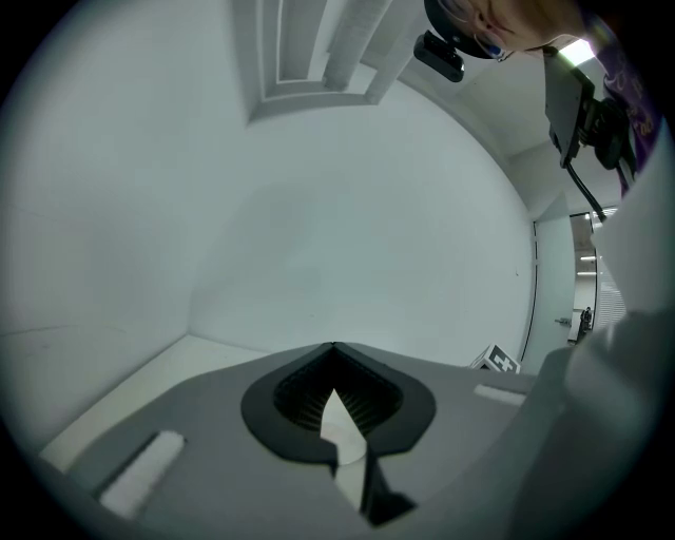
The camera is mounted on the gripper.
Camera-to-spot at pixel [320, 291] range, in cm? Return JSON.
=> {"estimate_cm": 52.7}
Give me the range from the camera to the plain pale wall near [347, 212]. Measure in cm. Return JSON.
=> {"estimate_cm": 55.8}
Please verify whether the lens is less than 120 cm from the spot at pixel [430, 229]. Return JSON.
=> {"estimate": true}
